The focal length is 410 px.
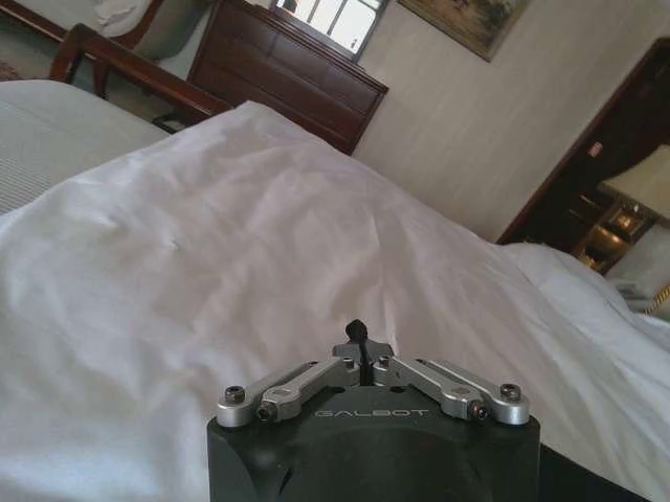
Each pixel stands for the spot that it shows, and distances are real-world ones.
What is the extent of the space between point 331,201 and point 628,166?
3.255 meters

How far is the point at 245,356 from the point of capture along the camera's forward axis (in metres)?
0.346

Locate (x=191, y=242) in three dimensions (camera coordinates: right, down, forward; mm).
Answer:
(-161, -17, 455)

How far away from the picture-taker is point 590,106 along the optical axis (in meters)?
3.166

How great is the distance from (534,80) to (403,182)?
122.0 centimetres

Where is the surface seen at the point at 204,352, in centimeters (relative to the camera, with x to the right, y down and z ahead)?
(-10.4, 7.5, 32.3)

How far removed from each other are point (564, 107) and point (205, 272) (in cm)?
353.4

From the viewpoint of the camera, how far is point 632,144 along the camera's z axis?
10.073 ft

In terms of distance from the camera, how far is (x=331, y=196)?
2.746 feet

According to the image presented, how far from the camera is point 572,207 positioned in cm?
330.3

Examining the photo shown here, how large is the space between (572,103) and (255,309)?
3.553 metres

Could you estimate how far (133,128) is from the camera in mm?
1106

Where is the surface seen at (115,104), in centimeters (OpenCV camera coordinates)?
(-135.5, -93.7, 250.7)

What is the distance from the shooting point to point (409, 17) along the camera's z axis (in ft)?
9.478

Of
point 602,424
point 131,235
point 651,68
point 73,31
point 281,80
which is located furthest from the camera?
point 651,68

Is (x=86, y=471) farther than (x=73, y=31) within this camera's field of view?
No

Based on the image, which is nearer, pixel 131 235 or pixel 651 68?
pixel 131 235

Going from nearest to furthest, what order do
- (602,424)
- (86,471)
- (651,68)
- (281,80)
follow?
(86,471)
(602,424)
(281,80)
(651,68)

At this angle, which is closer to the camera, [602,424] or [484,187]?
[602,424]

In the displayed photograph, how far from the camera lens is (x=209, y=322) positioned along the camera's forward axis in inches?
13.94

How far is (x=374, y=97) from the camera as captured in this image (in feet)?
8.734

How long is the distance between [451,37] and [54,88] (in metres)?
2.689

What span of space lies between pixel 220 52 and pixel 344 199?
2.153 metres
